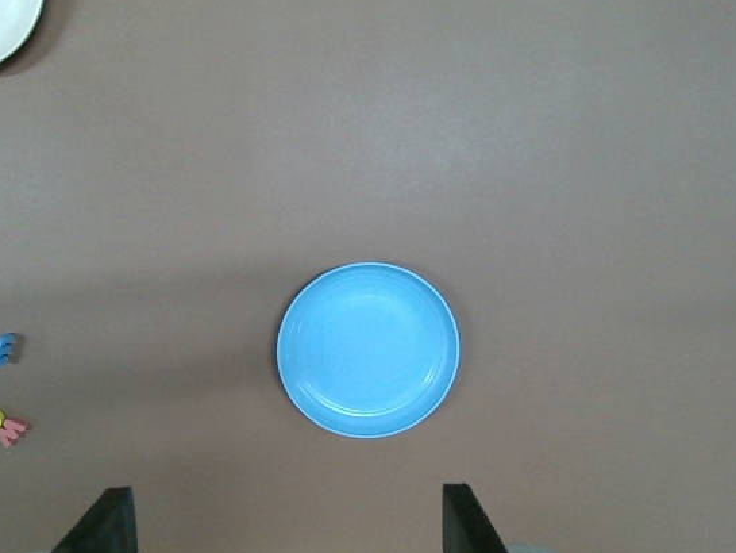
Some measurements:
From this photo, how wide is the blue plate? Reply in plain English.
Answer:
197 mm, roughly.
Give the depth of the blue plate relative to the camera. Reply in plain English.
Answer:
Somewhere near 583 mm.
